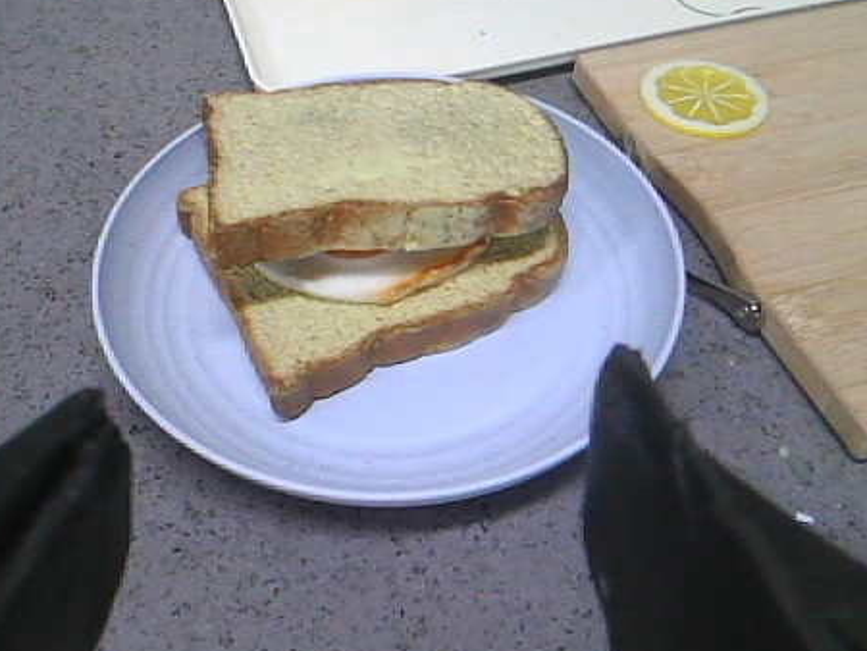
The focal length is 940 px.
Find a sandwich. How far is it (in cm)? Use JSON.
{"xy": [372, 222], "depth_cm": 34.0}
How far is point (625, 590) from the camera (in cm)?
10.3
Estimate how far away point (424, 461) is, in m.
0.330
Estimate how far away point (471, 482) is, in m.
0.308
